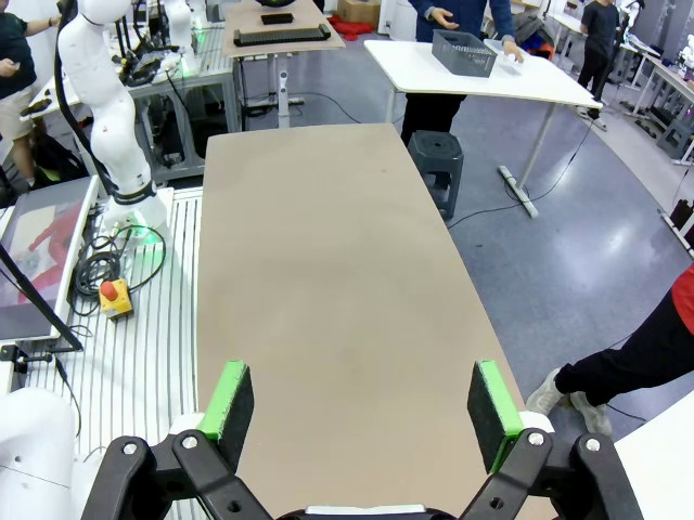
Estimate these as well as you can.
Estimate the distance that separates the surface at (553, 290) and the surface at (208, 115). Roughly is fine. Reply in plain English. I'd say 8 feet.
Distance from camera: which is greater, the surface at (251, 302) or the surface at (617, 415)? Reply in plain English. The surface at (617, 415), it's more distant.
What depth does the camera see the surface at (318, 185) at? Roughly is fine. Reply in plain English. It's about 3 feet away.
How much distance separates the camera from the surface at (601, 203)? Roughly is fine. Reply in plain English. I'd say 8 feet.
